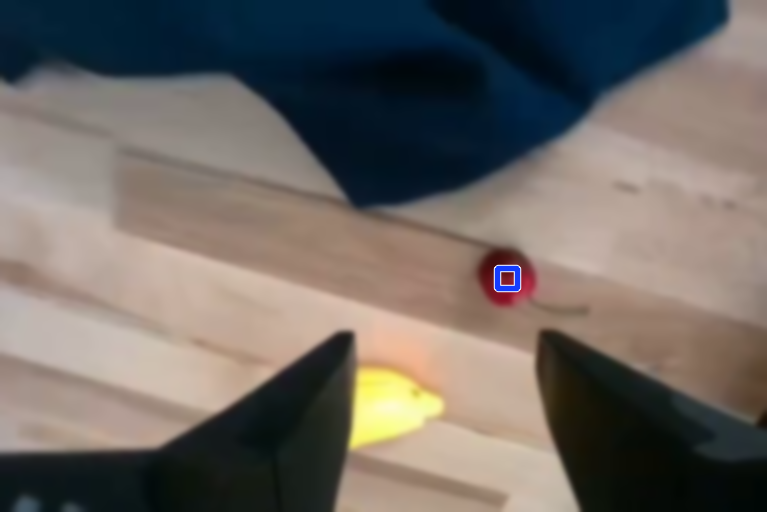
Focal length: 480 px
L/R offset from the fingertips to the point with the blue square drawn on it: 3cm to the right
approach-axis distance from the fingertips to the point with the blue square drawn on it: 8cm
